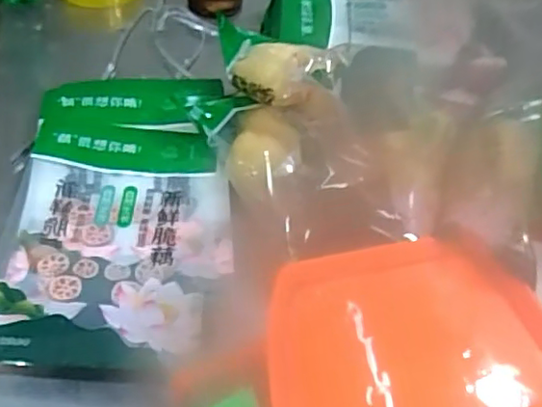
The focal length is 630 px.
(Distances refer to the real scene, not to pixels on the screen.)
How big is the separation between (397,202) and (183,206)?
0.212 meters

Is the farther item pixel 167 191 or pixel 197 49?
pixel 197 49

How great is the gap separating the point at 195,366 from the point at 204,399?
3.0 centimetres

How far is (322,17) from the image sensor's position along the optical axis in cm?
82.4

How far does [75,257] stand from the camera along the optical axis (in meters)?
0.579

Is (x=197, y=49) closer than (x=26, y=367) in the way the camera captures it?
No

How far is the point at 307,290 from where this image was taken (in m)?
0.464

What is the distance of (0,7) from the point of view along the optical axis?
0.880 meters

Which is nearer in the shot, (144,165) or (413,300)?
(413,300)

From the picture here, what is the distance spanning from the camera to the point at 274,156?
2.110 ft

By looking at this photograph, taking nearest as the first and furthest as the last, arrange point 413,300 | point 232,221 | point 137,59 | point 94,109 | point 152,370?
point 413,300 < point 152,370 < point 232,221 < point 94,109 < point 137,59

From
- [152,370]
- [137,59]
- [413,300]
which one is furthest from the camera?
[137,59]

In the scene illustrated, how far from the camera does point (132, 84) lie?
29.12 inches

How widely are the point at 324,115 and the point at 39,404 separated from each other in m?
0.385

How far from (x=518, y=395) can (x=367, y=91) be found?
0.320 meters

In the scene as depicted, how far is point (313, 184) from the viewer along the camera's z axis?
620 mm

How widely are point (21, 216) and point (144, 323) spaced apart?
177 millimetres

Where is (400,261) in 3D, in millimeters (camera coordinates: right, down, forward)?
(100, 45, 490)

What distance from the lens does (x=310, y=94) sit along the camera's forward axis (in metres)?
0.646

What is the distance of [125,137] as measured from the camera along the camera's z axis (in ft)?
2.258

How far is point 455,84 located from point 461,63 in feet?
0.086

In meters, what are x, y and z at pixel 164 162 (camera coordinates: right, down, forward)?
(-0.116, -0.044, 0.675)

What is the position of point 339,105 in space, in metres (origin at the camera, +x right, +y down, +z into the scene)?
(0.069, -0.099, 0.640)
